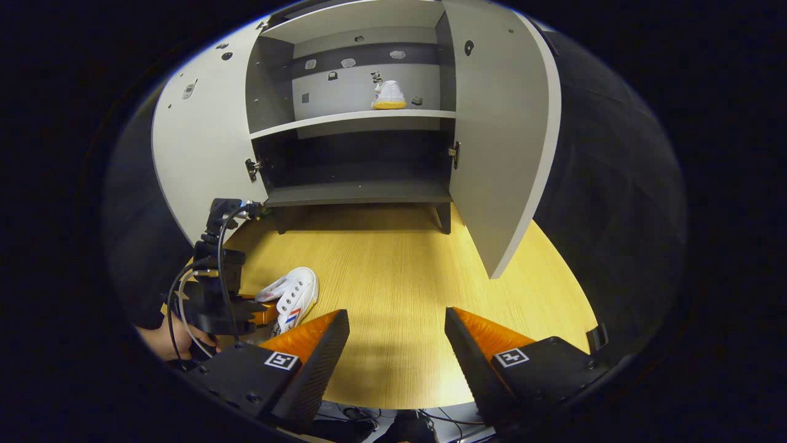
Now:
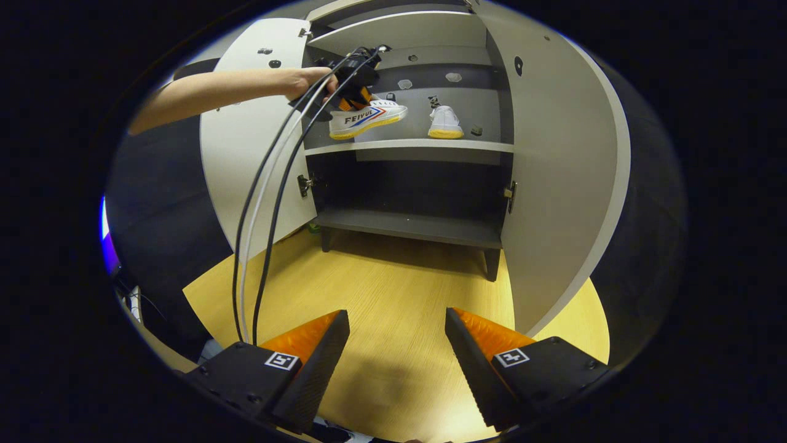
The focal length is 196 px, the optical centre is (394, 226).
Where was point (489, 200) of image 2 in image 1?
[435, 160]
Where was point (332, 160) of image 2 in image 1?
[276, 141]
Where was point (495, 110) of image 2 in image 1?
[435, 82]
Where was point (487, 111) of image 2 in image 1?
[428, 83]
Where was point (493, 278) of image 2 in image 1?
[448, 231]
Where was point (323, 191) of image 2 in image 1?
[270, 172]
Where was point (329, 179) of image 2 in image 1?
[275, 159]
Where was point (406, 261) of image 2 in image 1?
[363, 229]
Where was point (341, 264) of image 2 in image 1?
[301, 242]
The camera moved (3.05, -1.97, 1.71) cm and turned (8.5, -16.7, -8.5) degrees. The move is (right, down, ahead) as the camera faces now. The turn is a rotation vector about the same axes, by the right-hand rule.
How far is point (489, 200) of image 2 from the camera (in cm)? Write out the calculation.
Match in image 1: (435, 160)
Lens distortion: too large to triangulate
Estimated depth ≈ 53.4 cm
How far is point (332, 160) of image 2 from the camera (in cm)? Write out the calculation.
Match in image 1: (276, 141)
Lens distortion: too large to triangulate
Estimated depth ≈ 53.5 cm
